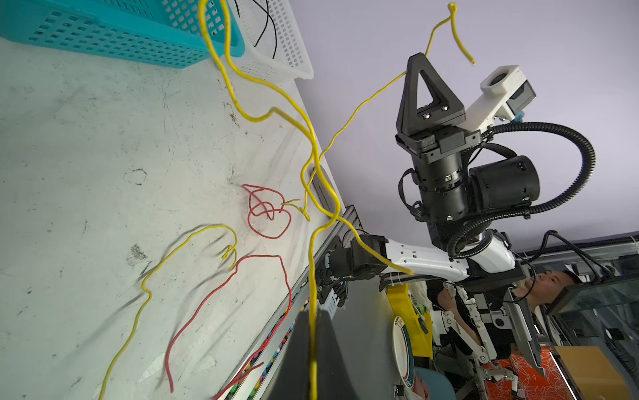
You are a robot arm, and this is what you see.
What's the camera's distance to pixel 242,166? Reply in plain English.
42.0 cm from the camera.
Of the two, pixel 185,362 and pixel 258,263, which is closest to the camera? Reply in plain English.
Pixel 185,362 is closer.
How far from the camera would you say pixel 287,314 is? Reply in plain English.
Pixel 287,314 sits about 41.5 cm away.
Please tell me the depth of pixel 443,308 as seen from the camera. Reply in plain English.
It's 134.0 cm away.
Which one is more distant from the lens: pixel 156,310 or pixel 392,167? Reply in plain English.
My answer is pixel 392,167.
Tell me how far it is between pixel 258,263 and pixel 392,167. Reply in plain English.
I'd say 55.7 cm.
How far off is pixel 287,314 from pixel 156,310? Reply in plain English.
Looks like 22.5 cm.
